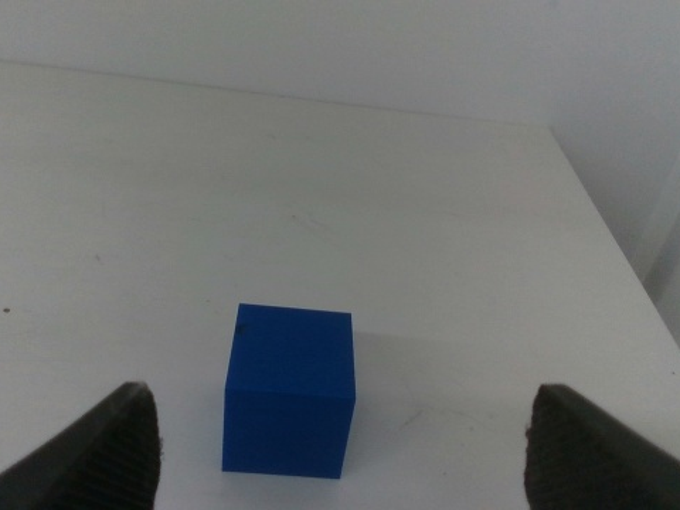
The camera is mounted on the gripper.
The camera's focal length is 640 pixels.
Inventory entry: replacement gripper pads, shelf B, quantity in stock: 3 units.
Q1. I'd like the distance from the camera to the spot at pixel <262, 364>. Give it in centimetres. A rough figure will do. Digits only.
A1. 25

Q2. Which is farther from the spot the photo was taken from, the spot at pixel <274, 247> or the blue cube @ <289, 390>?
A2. spot at pixel <274, 247>

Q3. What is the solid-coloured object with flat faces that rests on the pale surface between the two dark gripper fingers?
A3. It is a blue cube-shaped block.

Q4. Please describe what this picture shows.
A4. The picture shows a blue block resting on a white, slightly marked surface, with two dark gripper fingers visible at the lower left and lower right edges.

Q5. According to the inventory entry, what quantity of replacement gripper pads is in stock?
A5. The quantity in stock is 3 units.

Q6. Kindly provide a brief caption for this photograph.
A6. Blue block between gripper fingers

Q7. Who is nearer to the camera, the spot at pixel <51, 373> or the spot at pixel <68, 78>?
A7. spot at pixel <51, 373>

